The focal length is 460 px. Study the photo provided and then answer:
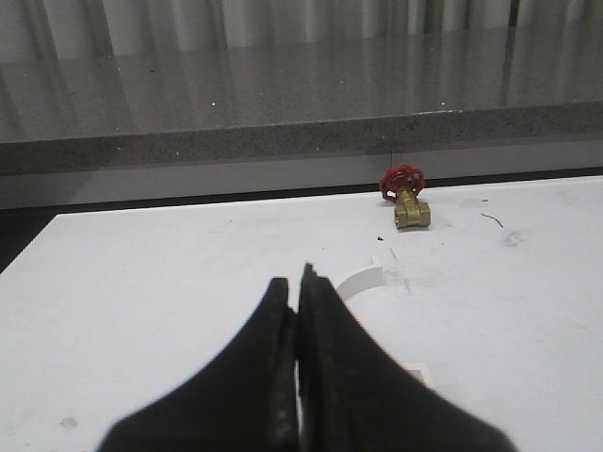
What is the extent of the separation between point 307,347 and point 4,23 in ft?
4.26

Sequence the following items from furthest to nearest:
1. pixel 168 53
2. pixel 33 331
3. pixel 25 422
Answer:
pixel 168 53 → pixel 33 331 → pixel 25 422

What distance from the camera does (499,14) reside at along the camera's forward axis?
43.02 inches

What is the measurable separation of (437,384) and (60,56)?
1139mm

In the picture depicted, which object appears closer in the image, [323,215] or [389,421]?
[389,421]

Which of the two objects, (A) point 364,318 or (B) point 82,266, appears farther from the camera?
(B) point 82,266

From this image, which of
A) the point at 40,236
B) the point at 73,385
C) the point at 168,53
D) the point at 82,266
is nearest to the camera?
the point at 73,385

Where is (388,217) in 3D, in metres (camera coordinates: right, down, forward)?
(0.097, 0.013, 0.518)

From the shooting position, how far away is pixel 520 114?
533 mm

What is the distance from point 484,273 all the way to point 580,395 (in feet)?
0.44

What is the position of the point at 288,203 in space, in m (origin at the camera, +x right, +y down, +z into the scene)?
(-0.017, -0.002, 0.566)

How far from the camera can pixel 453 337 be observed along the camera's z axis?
1.136ft

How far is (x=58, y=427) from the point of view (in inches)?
11.81

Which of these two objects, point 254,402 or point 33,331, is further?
point 33,331

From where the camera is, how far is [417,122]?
53.9 centimetres

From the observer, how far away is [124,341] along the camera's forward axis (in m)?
0.37

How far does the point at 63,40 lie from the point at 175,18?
0.897 ft

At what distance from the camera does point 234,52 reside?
1.05 metres

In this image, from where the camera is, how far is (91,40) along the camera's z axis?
1.12 metres

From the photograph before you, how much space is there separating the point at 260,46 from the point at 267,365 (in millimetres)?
1094

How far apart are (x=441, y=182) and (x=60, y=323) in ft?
1.45

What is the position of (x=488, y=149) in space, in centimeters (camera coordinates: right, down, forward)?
(22.4, -6.7, 55.9)

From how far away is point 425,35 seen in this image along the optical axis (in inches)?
42.29
